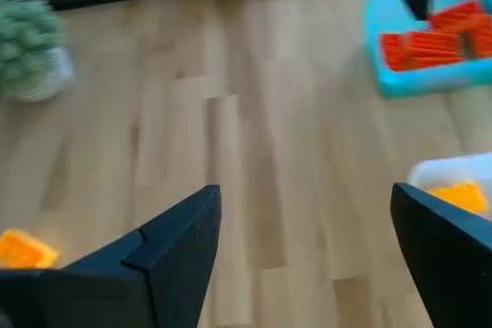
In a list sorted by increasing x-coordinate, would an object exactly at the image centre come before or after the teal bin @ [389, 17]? before
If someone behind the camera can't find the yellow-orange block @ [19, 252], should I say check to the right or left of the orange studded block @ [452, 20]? left
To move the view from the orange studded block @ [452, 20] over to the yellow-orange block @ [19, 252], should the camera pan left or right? left
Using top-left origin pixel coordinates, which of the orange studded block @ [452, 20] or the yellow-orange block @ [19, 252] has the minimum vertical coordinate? the orange studded block
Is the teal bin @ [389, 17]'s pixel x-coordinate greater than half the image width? yes
